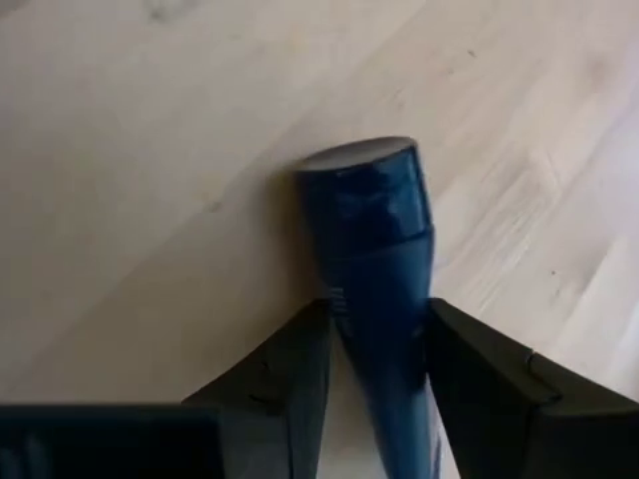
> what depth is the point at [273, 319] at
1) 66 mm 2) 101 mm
2
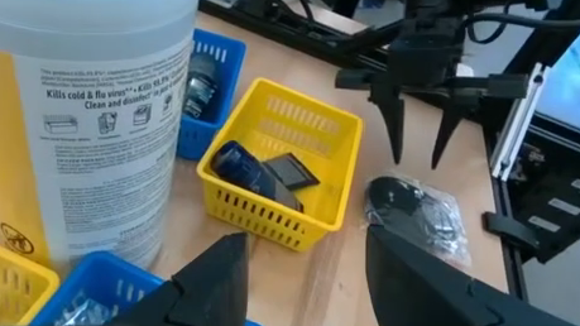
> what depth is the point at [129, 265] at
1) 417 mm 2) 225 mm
2
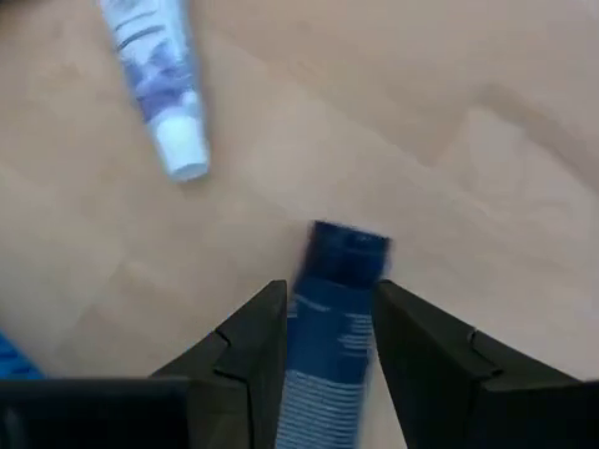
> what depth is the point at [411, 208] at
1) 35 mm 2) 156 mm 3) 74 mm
2
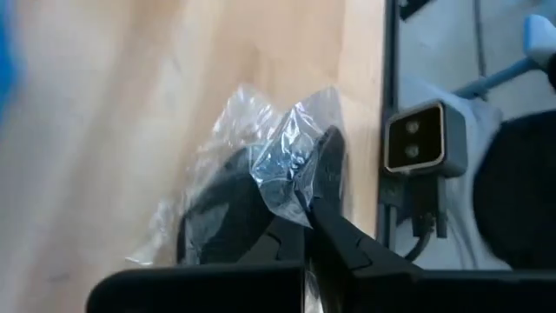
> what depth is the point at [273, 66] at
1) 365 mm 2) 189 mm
2
